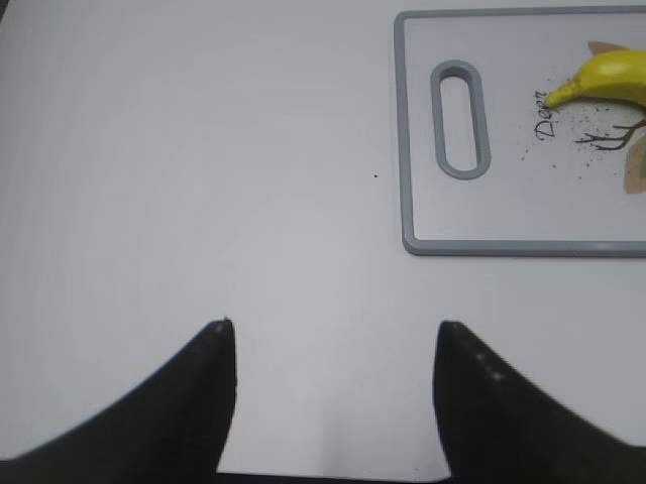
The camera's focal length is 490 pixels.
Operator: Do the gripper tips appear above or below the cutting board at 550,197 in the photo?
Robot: below
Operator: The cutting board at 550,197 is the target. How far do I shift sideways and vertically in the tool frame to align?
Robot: 15.8 cm to the right, 3.3 cm down
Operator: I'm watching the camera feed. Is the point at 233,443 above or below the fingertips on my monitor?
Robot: below
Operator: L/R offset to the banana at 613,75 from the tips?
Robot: 20.8 cm to the right
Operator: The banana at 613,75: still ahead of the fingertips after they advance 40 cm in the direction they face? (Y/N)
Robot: N
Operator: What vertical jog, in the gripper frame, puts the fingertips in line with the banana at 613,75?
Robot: 4.9 cm up
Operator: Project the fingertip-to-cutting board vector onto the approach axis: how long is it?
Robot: 24.4 cm
